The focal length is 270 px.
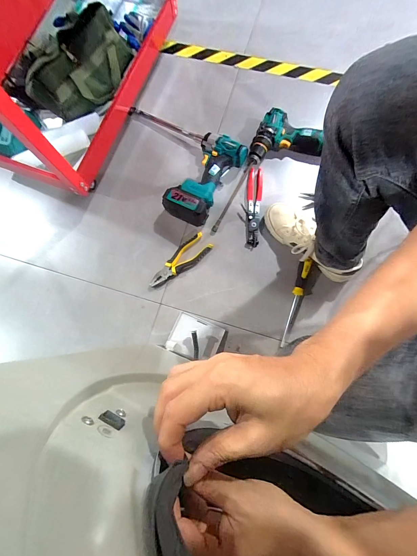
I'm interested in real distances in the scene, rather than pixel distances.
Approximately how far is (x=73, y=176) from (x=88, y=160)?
157mm

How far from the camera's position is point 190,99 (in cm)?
72.9

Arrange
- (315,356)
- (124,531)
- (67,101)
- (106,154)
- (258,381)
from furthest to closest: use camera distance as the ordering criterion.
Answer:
(106,154)
(67,101)
(315,356)
(258,381)
(124,531)

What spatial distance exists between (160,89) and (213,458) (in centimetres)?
87.0

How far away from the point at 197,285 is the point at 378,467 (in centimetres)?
54.6

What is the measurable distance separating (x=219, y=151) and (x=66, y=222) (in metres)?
0.440

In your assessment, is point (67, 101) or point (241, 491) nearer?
point (241, 491)

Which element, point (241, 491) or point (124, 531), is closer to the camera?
point (124, 531)

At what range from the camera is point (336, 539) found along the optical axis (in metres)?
0.188

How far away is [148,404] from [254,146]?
64.6 centimetres

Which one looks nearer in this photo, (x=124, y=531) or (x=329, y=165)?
(x=124, y=531)

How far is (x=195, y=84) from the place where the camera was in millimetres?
711

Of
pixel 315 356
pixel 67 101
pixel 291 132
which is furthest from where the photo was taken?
pixel 291 132

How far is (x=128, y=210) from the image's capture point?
2.318 ft

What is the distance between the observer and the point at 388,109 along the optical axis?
247 mm

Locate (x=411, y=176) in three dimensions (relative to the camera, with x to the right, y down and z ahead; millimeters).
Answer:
(220, -110, 288)

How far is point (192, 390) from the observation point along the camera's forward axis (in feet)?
0.590

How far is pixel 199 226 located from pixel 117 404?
1.725ft

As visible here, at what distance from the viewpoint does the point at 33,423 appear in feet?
0.434

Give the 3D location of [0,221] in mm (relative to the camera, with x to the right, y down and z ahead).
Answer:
(-545, -148, 695)

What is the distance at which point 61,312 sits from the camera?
65.5cm

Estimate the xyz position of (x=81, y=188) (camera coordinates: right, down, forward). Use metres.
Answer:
(-0.296, -0.208, 0.617)

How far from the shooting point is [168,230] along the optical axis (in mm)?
693
